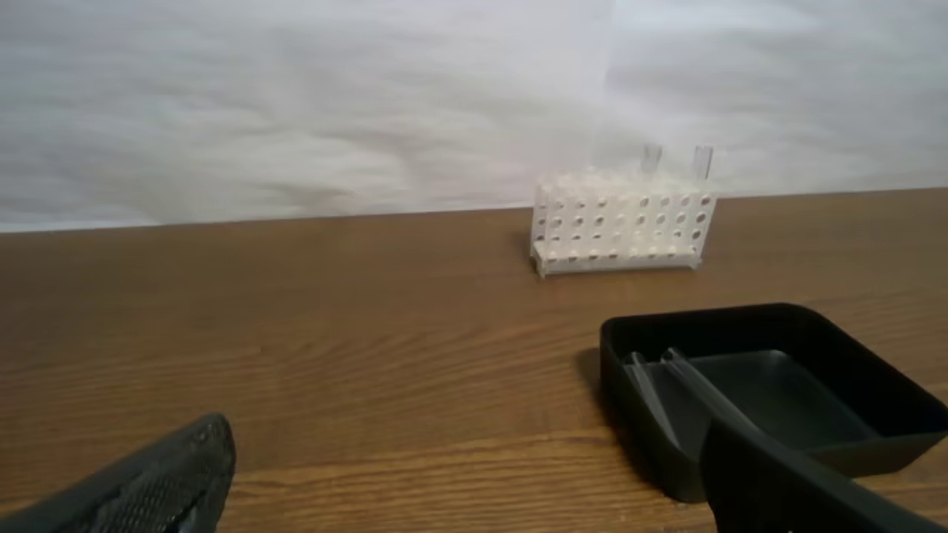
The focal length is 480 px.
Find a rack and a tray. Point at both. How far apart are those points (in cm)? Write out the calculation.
Rack: pixel (622, 230), depth ≈ 48.3 cm
Tray: pixel (756, 387), depth ≈ 35.8 cm
Offset in the image plane ≈ 14.1 cm
Depth offset = 48.3 - 35.8 = 12.5 cm
Straight-line distance = sqrt(offset in the image plane^2 + depth offset^2) = sqrt(14.1^2 + 12.5^2) = 18.8 cm
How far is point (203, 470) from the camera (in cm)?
8.8
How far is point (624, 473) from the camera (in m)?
0.29
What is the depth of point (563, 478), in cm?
28.8
